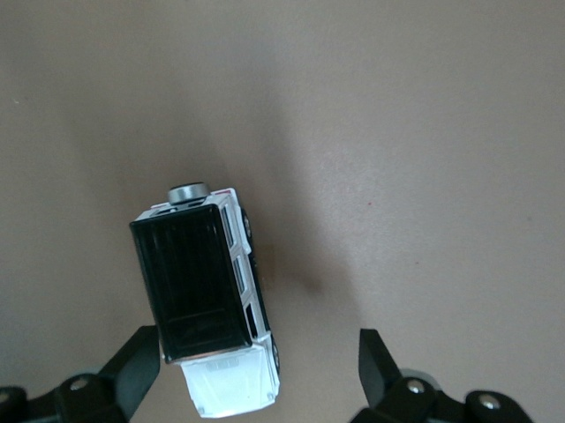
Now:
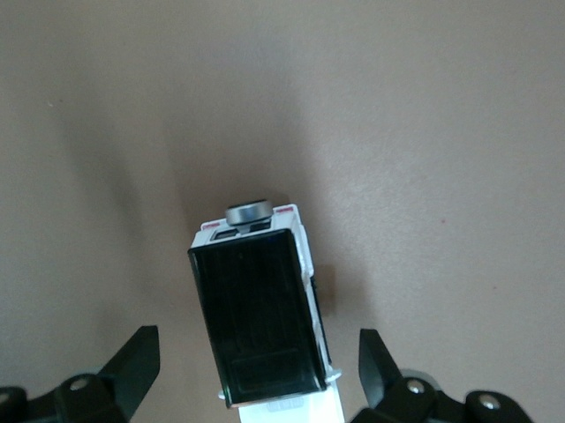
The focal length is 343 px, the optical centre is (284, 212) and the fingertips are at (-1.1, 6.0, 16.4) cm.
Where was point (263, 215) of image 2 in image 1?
[199, 195]
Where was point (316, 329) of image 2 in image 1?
[248, 295]
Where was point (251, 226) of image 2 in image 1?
[188, 204]
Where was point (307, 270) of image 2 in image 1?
[241, 244]
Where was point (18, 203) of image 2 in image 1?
out of view
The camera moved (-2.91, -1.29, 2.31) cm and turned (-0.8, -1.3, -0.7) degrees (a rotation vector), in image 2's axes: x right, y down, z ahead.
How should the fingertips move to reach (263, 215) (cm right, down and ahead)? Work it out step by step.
Match in image 1: (199, 195)
Lens distortion: small
With the camera's turn undone = (199, 195) rotated by (0.8, 1.3, 0.7) degrees = (207, 189)
Shift in x = 207 - 263 = -56 px
Pixels from centre = 207 - 284 = -77 px
Depth = (focal length · move right - pixels from centre · move ahead) / shift = (343 · (-2.91) - (-77) · 2.31) / (-56) = (-998.13 - (-177.87)) / (-56) = -820.26 / (-56) = 14.6 cm
Right of the camera = (x - centre x) · depth / focal length = (263 - 284) · 14.6 / 343 = -0.9 cm
Down from the camera = (y - centre y) · depth / focal length = (215 - 212) · 14.6 / 343 = 0.1 cm
From the fingertips = (right, down, depth) - fingertips = (-0.9, 0.1, 14.6) - (-1.1, 6.0, 16.4) = (0.2, -5.9, -1.8) cm
Between the fingers? no
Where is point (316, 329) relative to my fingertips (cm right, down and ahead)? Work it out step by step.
Match in image 1: (248, 295)
Lens distortion: small
With the camera's turn undone = (248, 295) rotated by (0.8, 1.3, 0.7) degrees = (255, 289)
Shift in x = 255 - 316 = -61 px
Pixels from centre = 255 - 284 = -29 px
Depth = (focal length · move right - pixels from centre · move ahead) / shift = (343 · (-2.91) - (-29) · 2.31) / (-61) = (-998.13 - (-66.99)) / (-61) = -931.14 / (-61) = 15.3 cm
Right of the camera = (x - centre x) · depth / focal length = (316 - 284) · 15.3 / 343 = 1.4 cm
Down from the camera = (y - centre y) · depth / focal length = (329 - 212) · 15.3 / 343 = 5.2 cm
From the fingertips = (right, down, depth) - fingertips = (1.4, 5.2, 15.3) - (-1.1, 6.0, 16.4) = (2.5, -0.8, -1.1) cm
Between the fingers? maybe
